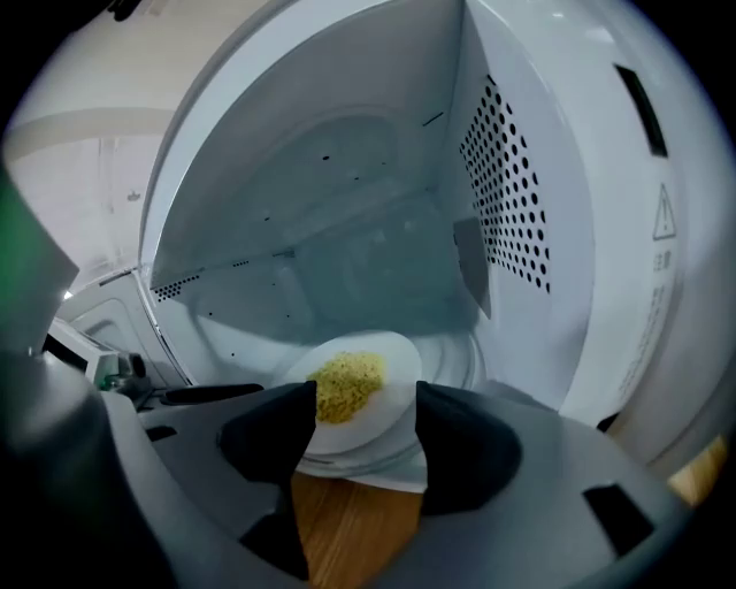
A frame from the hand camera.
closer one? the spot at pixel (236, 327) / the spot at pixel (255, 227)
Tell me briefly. It looks like the spot at pixel (255, 227) is nearer.
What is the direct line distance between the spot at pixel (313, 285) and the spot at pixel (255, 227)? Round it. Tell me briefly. It's about 0.18 m.
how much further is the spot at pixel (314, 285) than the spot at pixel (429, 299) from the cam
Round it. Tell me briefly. Approximately 0.06 m.
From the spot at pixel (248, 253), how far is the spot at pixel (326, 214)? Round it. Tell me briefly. Around 0.13 m.
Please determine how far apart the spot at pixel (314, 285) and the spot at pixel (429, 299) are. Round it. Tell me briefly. It's about 0.22 m.
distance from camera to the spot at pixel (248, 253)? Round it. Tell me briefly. That's 0.22 m.
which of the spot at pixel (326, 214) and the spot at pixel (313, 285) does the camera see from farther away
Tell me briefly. the spot at pixel (313, 285)
